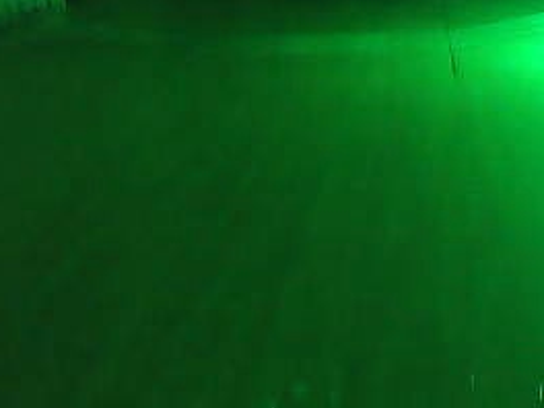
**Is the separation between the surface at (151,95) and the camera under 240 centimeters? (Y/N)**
Y

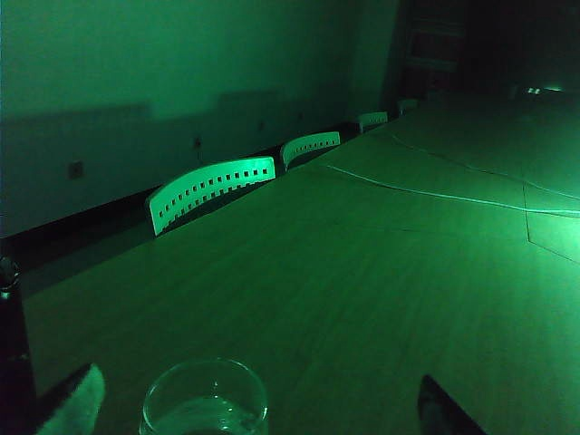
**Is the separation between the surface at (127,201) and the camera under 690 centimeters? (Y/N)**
Y

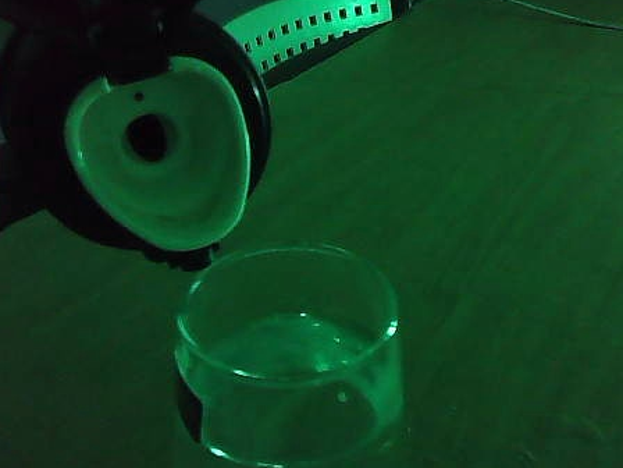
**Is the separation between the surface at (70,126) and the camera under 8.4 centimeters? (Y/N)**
N

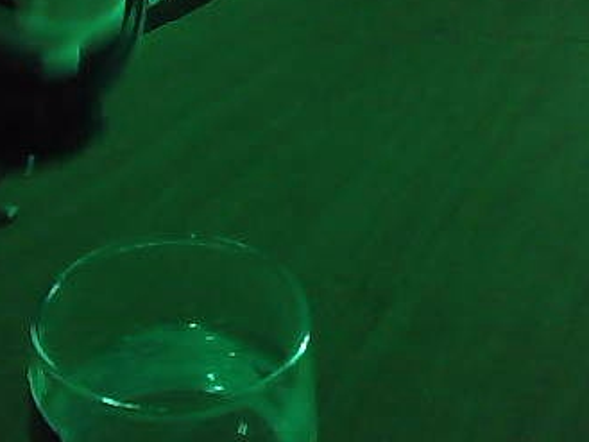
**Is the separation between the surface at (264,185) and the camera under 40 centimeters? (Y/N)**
N

